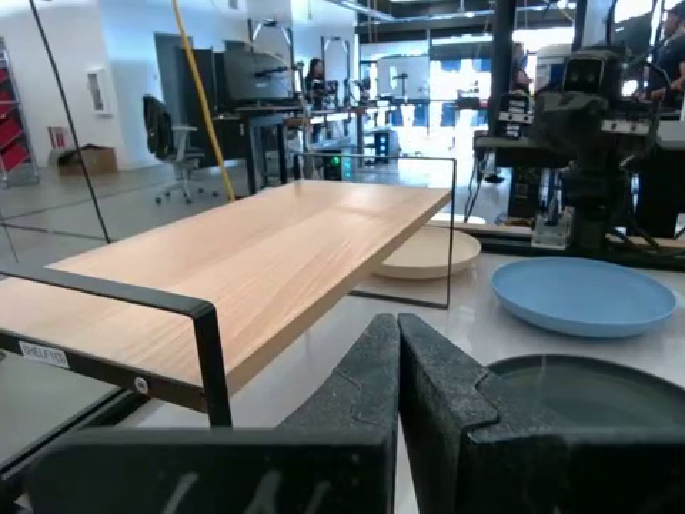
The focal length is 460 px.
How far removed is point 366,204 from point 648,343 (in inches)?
12.68

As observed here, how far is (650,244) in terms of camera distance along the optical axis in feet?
2.262

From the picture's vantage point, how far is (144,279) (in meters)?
0.293

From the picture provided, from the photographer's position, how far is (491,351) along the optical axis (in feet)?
1.507

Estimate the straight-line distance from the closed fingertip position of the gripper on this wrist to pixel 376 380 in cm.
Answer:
3.8

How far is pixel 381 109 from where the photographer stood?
4400 millimetres

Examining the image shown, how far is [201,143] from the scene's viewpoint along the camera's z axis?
4560 mm

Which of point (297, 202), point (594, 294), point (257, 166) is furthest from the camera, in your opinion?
point (257, 166)

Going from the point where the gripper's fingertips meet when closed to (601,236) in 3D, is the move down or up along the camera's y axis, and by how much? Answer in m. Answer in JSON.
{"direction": "up", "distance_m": 0.051}

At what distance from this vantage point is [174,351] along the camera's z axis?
0.212 meters

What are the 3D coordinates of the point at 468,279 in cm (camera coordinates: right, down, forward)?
(17.5, 3.1, 63.4)

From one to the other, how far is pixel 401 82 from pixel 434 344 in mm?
4583

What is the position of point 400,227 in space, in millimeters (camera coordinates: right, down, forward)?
(48, -24, 379)

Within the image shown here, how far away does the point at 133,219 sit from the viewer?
12.355 feet

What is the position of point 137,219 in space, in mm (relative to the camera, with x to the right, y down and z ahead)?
(-1647, -304, 3761)

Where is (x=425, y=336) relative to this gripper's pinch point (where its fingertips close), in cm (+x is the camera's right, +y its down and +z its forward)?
(0.3, -0.4, -1.8)

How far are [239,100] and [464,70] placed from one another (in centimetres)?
201.5

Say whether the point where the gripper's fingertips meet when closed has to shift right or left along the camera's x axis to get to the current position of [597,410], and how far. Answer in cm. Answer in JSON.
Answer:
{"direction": "right", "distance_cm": 18.8}

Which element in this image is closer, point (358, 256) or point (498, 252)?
point (358, 256)

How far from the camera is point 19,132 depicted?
191.16 inches

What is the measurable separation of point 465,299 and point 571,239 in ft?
0.788

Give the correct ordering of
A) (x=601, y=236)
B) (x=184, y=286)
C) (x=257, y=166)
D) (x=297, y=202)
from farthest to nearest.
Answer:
1. (x=257, y=166)
2. (x=601, y=236)
3. (x=297, y=202)
4. (x=184, y=286)

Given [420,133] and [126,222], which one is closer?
[126,222]

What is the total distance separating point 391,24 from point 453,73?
846mm

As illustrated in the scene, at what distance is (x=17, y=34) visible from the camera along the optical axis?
4.737 meters

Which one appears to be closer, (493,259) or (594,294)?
(594,294)

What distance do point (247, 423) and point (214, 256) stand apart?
0.474ft
